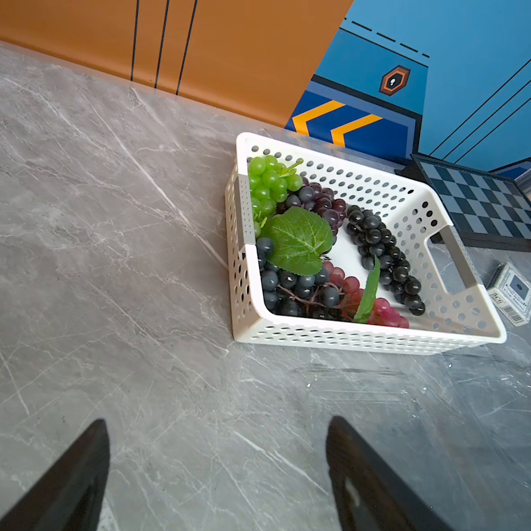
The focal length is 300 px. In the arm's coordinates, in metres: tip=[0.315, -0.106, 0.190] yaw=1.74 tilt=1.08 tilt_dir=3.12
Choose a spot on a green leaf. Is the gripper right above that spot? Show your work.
Green leaf: pixel (297, 230)
Spot straight below the gripper: (143, 457)
Error right in the picture ≈ 0.120 m
Error up in the picture ≈ 0.186 m
Picture right, in the arm's axes = (cos(yaw), sin(yaw)) = (cos(1.74), sin(1.74)) = (-0.168, 0.986)
Picture up, in the arm's axes = (-sin(yaw), cos(yaw)) = (-0.986, -0.168)
Move = error right × picture right + error up × picture up = 0.120 × (-0.168, 0.986) + 0.186 × (-0.986, -0.168) = (-0.204, 0.087) m
Goal = tip + move = (0.315, -0.106) + (-0.204, 0.087) = (0.111, -0.019) m
Length of the move = √((-0.204)² + 0.087²) = 0.222 m
Lined up (within 0.02 m)? 0.222 ≥ 0.02, so no
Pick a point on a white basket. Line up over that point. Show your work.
White basket: pixel (461, 321)
Spot straight below the gripper: (143, 457)
Error right in the picture ≈ 0.341 m
Error up in the picture ≈ 0.128 m
Picture right, in the arm's axes = (cos(yaw), sin(yaw)) = (cos(1.74), sin(1.74)) = (-0.168, 0.986)
Picture up, in the arm's axes = (-sin(yaw), cos(yaw)) = (-0.986, -0.168)
Move = error right × picture right + error up × picture up = 0.341 × (-0.168, 0.986) + 0.128 × (-0.986, -0.168) = (-0.183, 0.315) m
Goal = tip + move = (0.315, -0.106) + (-0.183, 0.315) = (0.132, 0.209) m
Length of the move = √((-0.183)² + 0.315²) = 0.364 m
Lined up before the move (within 0.02 m)? 0.364 ≥ 0.02, so no
